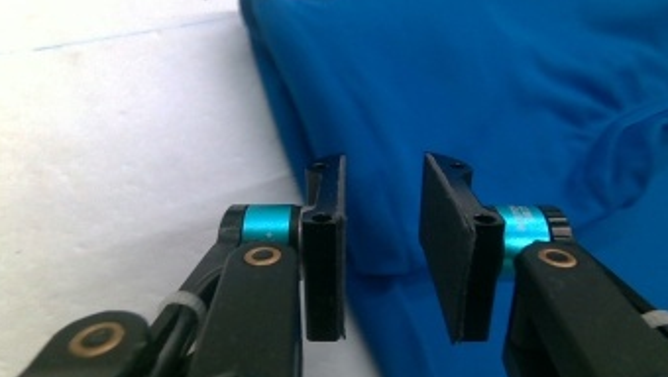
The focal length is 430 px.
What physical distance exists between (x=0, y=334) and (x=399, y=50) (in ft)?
0.467

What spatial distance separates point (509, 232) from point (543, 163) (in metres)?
0.100

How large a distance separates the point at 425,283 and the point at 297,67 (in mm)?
72

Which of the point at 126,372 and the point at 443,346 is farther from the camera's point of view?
the point at 443,346

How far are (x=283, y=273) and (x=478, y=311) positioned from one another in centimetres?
3.8

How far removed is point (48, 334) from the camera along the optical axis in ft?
0.314

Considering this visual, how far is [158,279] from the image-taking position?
0.352 feet

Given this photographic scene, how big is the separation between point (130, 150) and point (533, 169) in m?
0.141

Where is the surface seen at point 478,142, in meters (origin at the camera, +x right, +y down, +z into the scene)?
(0.055, -0.017, 0.159)

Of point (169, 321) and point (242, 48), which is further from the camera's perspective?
point (242, 48)

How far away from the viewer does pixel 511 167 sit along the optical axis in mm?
161

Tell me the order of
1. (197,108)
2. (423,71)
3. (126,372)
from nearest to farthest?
(126,372), (197,108), (423,71)

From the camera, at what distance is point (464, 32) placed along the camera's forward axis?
0.173 meters

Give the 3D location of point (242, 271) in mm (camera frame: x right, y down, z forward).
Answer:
(-14, 13, 68)

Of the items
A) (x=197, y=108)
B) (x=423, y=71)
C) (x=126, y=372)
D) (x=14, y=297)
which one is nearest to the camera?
(x=126, y=372)

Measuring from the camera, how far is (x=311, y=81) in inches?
4.93

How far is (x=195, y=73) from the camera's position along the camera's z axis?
0.134 metres

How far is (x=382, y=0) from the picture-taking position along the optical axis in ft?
0.533

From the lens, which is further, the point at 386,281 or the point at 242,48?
the point at 242,48

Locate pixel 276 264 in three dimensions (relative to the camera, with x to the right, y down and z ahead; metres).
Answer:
(-0.009, 0.012, 0.071)

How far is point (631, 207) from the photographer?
0.588 ft

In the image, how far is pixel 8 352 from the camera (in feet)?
0.303

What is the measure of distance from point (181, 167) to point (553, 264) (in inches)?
3.78
